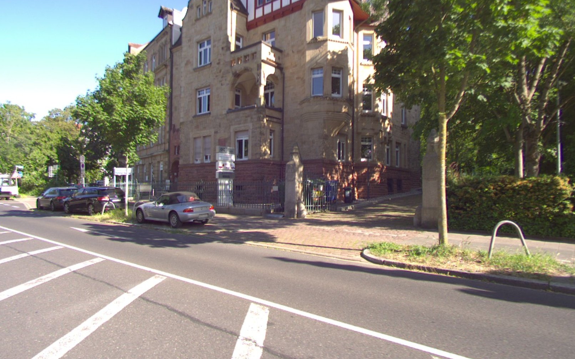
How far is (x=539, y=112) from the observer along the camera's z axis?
12.5 meters

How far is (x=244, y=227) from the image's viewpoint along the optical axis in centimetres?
1467

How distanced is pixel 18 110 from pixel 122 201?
57345mm

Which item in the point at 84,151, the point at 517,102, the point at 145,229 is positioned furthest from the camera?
the point at 84,151

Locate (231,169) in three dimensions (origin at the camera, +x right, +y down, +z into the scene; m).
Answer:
(-3.20, -0.52, 20.04)

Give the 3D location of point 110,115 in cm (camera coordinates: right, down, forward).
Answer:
(-744, -261, 1452)

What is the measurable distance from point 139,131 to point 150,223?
4323mm

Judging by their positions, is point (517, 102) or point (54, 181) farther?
point (54, 181)

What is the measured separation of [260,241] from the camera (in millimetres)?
11250

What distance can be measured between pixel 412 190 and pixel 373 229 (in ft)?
73.2

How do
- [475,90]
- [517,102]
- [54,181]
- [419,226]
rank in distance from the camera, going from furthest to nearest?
[54,181] → [517,102] → [419,226] → [475,90]

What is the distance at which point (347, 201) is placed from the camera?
23861 millimetres

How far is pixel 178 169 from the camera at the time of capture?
1069 inches

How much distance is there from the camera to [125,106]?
16960mm

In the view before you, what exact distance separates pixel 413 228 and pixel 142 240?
9376 mm

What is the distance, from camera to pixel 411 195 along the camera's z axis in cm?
3025

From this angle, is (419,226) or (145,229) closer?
(419,226)

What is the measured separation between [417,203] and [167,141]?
2161cm

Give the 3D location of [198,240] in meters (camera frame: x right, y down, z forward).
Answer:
(-2.96, 1.97, 11.64)

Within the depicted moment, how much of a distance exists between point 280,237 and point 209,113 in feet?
52.3

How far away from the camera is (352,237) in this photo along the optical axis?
454 inches

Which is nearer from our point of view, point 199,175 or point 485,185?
point 485,185

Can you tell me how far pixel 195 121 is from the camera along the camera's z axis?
2605 centimetres
